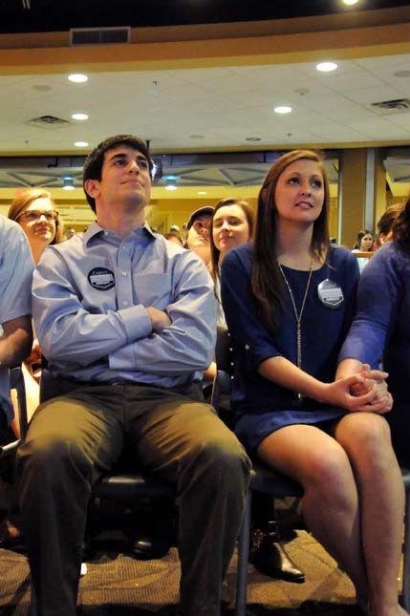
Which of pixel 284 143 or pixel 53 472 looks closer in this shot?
pixel 53 472

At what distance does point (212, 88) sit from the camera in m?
7.56

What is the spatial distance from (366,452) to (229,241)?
1.56 m

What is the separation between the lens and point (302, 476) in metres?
1.82

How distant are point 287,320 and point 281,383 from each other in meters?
0.21

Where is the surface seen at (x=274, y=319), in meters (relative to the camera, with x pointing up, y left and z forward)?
(-0.04, -0.21, 2.13)

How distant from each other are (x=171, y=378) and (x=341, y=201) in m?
9.06

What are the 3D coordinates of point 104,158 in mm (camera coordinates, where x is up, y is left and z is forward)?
(487, 328, 2287)

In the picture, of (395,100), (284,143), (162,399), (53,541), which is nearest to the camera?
(53,541)

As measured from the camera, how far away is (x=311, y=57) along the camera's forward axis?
6550 mm

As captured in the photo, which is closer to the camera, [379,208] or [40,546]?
[40,546]

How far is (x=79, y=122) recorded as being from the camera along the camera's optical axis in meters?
8.98

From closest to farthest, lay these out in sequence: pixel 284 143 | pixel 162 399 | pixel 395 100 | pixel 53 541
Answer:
pixel 53 541, pixel 162 399, pixel 395 100, pixel 284 143

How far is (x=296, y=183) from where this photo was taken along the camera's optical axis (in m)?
2.23

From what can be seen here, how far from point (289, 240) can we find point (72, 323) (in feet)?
2.53

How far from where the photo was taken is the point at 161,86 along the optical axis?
7.42 m

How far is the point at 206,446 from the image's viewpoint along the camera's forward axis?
5.62 feet

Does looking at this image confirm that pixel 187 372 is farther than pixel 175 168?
No

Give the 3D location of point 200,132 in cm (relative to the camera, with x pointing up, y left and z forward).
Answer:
(239, 7, 964)

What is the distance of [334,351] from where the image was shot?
2179 mm

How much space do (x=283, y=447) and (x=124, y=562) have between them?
1.01m

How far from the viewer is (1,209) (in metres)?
16.3

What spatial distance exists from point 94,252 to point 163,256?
0.22 m
